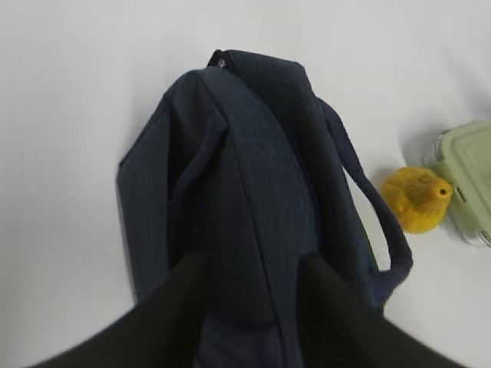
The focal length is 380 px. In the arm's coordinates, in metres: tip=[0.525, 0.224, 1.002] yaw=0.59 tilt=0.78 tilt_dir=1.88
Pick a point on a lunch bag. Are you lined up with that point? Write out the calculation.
Lunch bag: pixel (229, 168)
Spot straight below the gripper: (173, 302)
Gap right in the image ~ 0.010 m
Gap up in the image ~ 0.069 m
Image right, in the arm's axes = (cos(yaw), sin(yaw)) = (cos(0.59), sin(0.59)) = (0.831, 0.556)
Image up, in the arm's axes = (-sin(yaw), cos(yaw)) = (-0.556, 0.831)
Move = gap right * image right + gap up * image up = 0.010 * (0.831, 0.556) + 0.069 * (-0.556, 0.831) = (-0.030, 0.063) m
Goal = tip + move = (0.525, 0.224) + (-0.030, 0.063) = (0.495, 0.287) m
Length of the move = sqrt((-0.030)**2 + 0.063**2) = 0.070 m
Lined up (within 0.02 m)? 0.070 >= 0.02, so no
